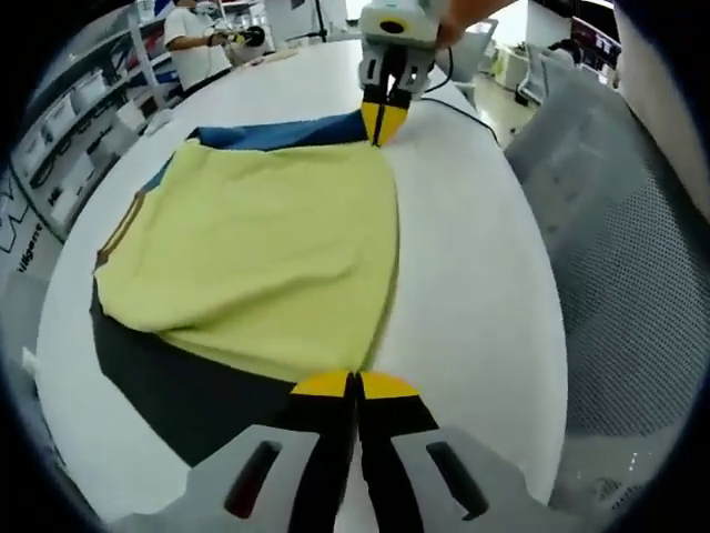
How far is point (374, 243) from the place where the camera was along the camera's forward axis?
0.17m

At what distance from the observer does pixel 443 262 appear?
159 mm

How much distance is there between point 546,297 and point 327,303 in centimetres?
16.4

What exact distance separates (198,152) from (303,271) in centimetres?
25.8

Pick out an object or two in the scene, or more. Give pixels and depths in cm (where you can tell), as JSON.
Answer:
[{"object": "white table", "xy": [477, 289], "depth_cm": 14.7}, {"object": "yellow garment", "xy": [266, 244], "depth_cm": 17.4}, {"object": "dark grey template", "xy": [166, 383]}, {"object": "black cable", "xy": [466, 111]}, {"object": "standing person", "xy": [194, 39]}]

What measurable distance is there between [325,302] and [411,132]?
228 millimetres

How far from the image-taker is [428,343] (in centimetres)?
13.2

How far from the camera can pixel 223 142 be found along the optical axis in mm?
262

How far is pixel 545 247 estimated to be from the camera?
0.16 meters

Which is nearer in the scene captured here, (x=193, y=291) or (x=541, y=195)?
(x=193, y=291)

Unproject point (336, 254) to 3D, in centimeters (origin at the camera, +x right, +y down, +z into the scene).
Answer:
(-1.6, -0.8, 16.4)

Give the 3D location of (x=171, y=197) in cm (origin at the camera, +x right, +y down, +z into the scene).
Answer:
(-24.0, -8.8, 21.9)

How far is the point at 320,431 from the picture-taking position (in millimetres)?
60

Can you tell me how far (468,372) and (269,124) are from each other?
1.244 feet

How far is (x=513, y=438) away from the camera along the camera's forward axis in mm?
93

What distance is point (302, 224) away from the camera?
181mm

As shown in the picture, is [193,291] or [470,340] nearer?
[470,340]

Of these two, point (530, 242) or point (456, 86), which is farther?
point (456, 86)
